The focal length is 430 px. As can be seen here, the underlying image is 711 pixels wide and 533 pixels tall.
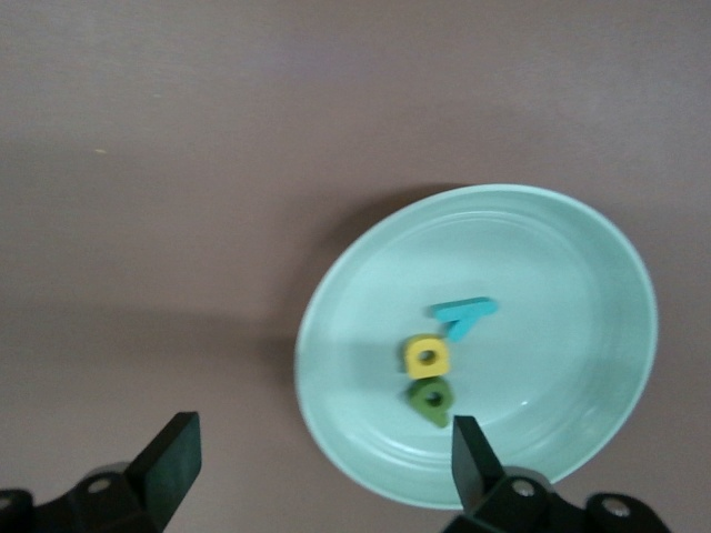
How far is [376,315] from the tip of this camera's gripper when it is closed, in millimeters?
86

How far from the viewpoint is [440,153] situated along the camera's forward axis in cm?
22.2

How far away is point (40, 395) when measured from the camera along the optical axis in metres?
0.247

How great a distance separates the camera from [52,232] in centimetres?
21.9

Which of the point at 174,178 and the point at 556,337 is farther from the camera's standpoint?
the point at 556,337

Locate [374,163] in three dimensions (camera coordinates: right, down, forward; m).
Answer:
(0.009, -0.054, 0.221)

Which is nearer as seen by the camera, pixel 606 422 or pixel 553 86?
pixel 553 86

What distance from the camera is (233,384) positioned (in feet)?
0.835

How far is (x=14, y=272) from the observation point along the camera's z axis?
0.224 metres

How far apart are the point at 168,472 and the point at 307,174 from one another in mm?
147

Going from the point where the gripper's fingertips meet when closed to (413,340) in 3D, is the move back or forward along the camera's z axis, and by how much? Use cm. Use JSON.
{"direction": "forward", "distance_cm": 8.2}

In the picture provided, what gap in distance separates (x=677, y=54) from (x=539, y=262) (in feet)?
0.406

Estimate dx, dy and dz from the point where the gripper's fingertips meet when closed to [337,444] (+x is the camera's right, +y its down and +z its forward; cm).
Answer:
(-0.1, 4.2, 8.4)

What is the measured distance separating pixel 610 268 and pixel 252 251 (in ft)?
0.631

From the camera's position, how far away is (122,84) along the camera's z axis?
201mm

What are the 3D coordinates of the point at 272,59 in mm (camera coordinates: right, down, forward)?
(-41, -99, 203)

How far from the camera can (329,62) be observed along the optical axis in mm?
205

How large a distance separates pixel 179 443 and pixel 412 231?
0.141 meters

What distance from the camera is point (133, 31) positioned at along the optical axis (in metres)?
0.194

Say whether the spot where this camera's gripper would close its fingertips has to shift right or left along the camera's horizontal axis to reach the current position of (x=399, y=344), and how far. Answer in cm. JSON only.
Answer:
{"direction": "right", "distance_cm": 3.5}

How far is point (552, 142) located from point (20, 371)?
1.049 ft

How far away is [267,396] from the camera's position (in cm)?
25.9

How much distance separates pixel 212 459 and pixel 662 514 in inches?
12.79

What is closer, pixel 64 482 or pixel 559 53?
pixel 559 53

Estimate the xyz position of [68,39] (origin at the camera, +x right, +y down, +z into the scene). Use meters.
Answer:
(-0.132, -0.104, 0.193)
